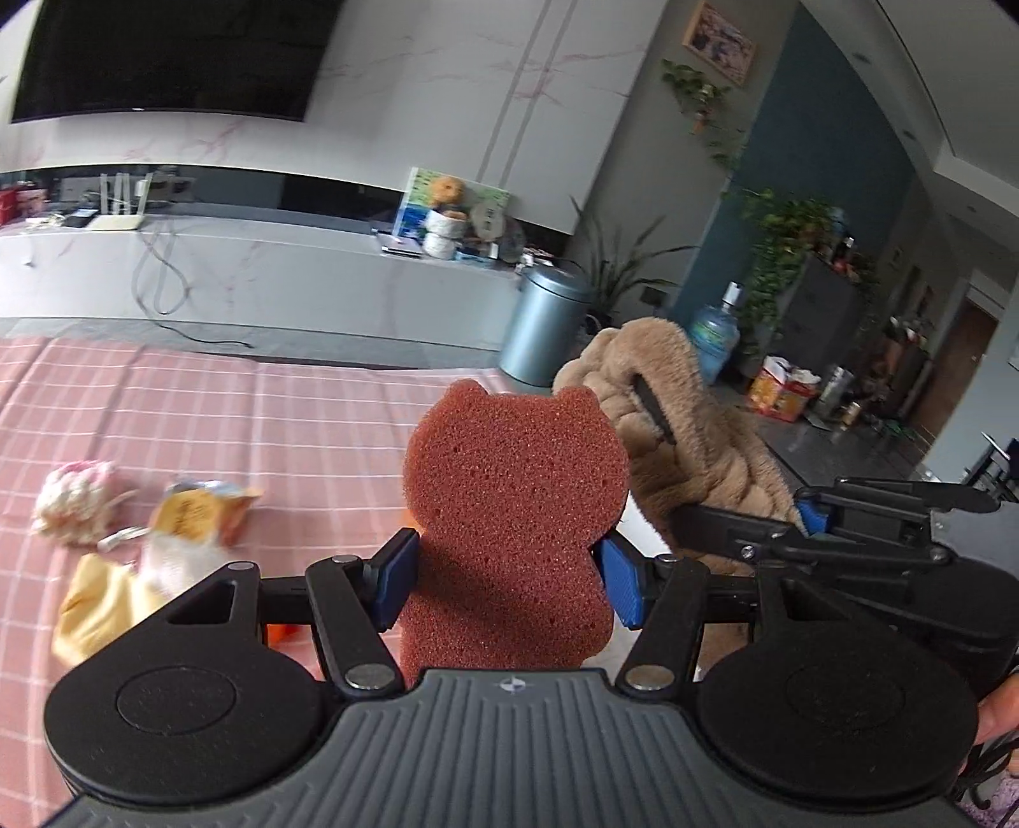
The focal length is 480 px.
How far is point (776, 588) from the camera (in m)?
0.074
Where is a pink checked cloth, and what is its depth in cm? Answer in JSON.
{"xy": [320, 438], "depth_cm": 47.6}
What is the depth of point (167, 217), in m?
1.133
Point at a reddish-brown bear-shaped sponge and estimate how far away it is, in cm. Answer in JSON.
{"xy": [511, 484], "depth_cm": 12.7}
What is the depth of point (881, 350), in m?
3.566
